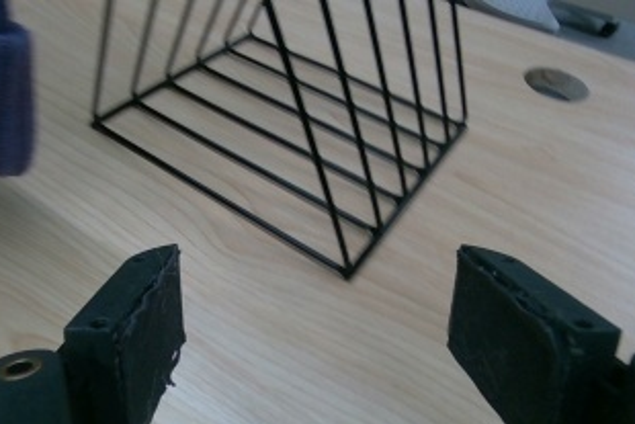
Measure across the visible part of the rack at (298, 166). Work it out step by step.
True size ≈ 22.0 cm
Opposite edges: (113, 139), (457, 139)
Size in pixels = 457 - 113 = 344 px
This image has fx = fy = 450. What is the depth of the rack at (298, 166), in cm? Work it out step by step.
Depth = focal length × true size / size in pixels = 450 × 22.0 / 344 = 28.8 cm
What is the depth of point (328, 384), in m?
0.187
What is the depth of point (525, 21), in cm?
153.2
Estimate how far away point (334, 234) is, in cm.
23.7
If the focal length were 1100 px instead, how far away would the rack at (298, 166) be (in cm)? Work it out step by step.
Depth = focal length × true size / size in pixels = 1100 × 22.0 / 344 = 70.3 cm
